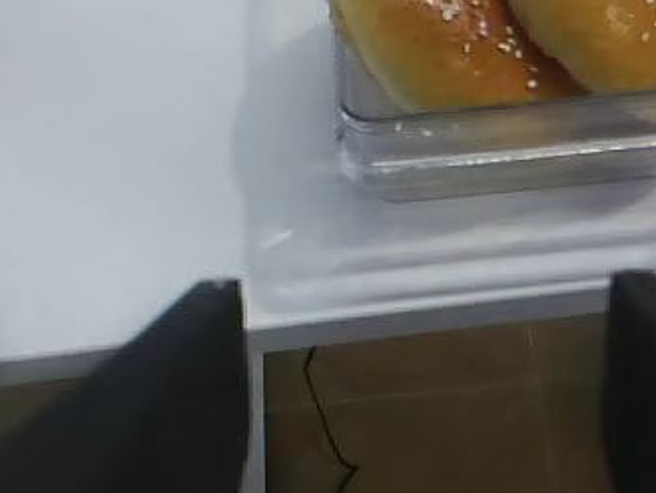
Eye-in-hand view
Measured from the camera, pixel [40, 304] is 313 mm away.
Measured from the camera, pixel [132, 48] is 361 mm away.
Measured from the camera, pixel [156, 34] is 363 mm away.
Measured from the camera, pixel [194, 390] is 98 mm away.
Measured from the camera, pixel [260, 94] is 344 mm away.
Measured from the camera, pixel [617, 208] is 303 mm away.
